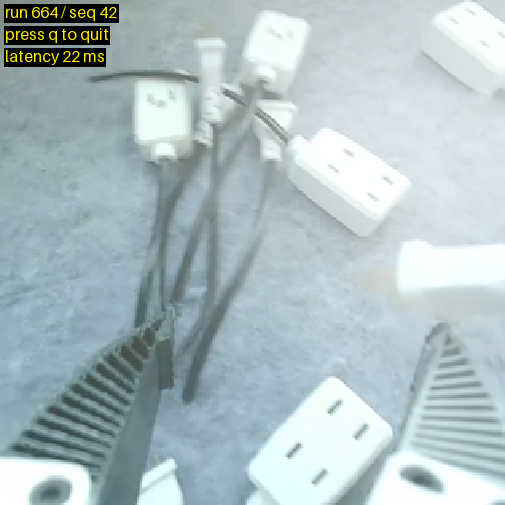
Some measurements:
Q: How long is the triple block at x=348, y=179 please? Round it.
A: about 0.05 meters
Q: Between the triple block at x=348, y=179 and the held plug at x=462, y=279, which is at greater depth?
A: the triple block
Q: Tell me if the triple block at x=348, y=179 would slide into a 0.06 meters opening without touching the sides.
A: yes
